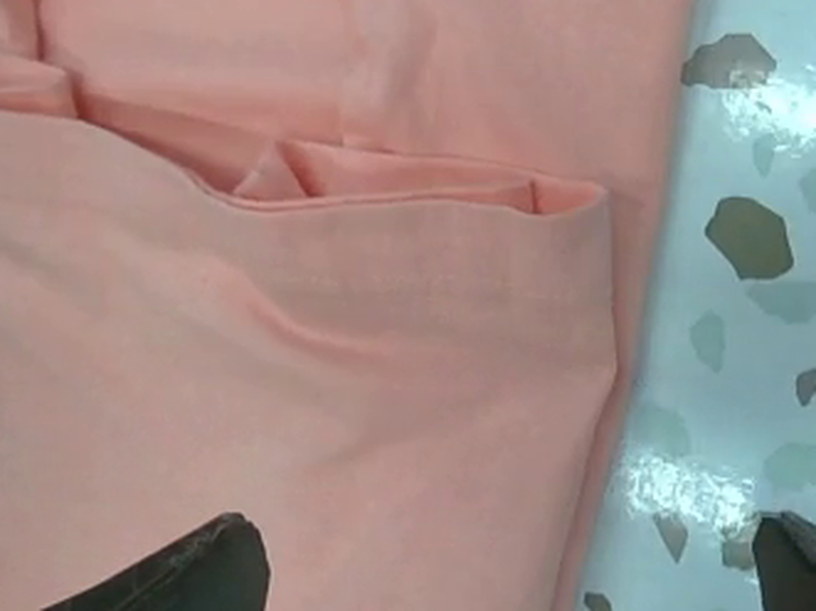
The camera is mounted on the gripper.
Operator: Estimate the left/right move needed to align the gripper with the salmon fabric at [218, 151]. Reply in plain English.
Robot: About 76 mm to the left.
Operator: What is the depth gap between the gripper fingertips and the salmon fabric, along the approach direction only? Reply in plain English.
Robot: About 132 mm.
